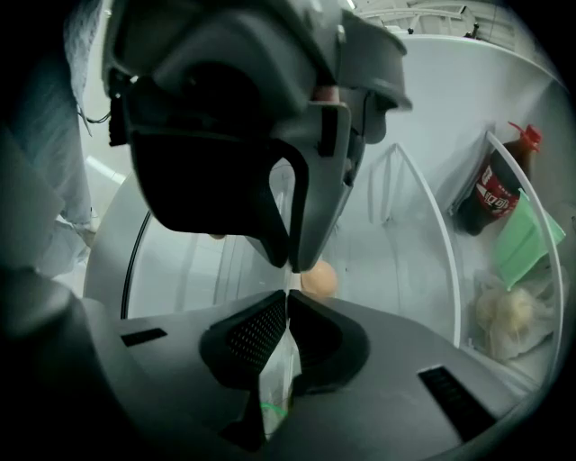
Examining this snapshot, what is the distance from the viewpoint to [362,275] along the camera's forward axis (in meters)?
0.354

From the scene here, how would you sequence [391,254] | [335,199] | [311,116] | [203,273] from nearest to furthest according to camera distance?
1. [311,116]
2. [335,199]
3. [203,273]
4. [391,254]

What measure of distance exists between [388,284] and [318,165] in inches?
15.64

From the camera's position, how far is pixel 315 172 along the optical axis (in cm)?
6.8

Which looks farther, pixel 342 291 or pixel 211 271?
pixel 342 291

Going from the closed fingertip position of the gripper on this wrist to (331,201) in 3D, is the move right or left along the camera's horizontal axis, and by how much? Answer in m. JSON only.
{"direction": "right", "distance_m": 0.032}

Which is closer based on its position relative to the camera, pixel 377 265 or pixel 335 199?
pixel 335 199

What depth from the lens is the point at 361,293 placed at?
0.337 meters

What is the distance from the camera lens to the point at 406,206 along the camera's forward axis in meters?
0.289

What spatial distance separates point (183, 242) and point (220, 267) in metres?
0.077

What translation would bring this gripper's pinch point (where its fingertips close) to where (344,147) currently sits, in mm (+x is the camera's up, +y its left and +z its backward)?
(93, -34, 48)

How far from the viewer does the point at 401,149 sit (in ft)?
0.536

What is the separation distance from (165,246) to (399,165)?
389 mm

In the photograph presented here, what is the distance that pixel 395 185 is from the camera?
22.7cm

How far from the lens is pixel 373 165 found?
0.202 meters

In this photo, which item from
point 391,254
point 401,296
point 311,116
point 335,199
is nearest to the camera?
point 311,116

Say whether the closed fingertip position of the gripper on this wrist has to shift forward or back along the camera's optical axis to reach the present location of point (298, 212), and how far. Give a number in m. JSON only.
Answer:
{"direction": "back", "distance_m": 0.019}

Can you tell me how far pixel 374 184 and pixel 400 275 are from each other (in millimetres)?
257

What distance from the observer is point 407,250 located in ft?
1.010

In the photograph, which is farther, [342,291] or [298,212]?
[342,291]

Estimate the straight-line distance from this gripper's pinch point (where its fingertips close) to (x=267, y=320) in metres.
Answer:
0.040

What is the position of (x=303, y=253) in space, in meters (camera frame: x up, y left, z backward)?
(-0.019, -0.011, -0.102)

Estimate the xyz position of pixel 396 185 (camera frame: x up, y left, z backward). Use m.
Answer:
(0.085, -0.217, -0.229)

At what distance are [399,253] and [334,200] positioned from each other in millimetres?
381

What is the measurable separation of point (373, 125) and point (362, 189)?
0.212 m

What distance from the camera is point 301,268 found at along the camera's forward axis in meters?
0.111

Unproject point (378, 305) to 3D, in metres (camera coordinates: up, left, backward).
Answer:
(-0.210, -0.240, -0.301)
